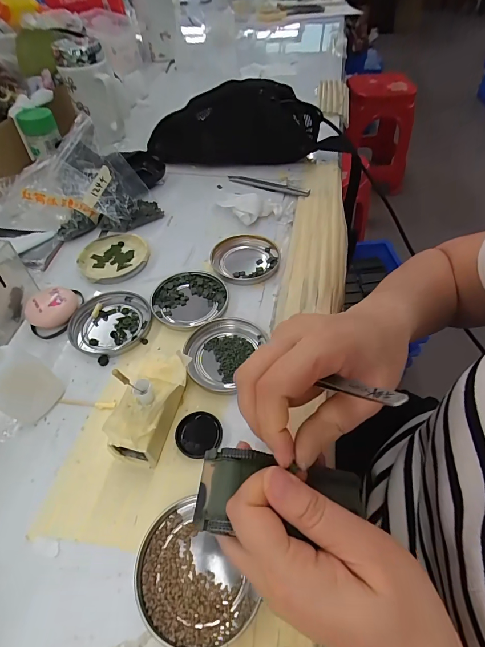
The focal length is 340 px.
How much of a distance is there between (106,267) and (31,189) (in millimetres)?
166

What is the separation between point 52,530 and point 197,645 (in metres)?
0.120

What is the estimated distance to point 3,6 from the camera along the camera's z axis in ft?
2.139

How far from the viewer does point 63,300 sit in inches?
13.54

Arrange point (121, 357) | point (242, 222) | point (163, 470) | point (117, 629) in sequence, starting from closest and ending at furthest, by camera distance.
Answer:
point (117, 629) < point (163, 470) < point (121, 357) < point (242, 222)

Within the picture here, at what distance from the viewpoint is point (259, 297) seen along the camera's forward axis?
0.366m

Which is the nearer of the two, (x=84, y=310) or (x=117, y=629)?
(x=117, y=629)

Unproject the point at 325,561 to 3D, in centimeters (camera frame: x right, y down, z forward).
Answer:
(3.9, 11.1, 16.0)

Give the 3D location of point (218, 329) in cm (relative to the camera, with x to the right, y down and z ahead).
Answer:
(-2.3, 0.6, 33.5)

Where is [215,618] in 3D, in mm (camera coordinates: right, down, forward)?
(-16, 173, 202)

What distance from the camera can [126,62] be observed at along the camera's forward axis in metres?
0.860

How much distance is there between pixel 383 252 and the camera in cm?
114.1

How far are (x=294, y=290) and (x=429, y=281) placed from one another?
128 mm

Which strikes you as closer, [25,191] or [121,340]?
[121,340]

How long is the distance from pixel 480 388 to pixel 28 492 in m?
0.326

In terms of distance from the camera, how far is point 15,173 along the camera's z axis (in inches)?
20.89

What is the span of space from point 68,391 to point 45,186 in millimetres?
300

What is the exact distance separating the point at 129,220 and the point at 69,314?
15.8cm

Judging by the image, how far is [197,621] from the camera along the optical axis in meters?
0.203

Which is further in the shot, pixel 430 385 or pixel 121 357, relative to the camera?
pixel 430 385

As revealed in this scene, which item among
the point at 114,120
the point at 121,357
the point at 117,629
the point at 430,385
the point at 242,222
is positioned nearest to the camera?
the point at 117,629

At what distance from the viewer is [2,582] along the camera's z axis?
0.722 feet

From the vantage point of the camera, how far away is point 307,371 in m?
0.179
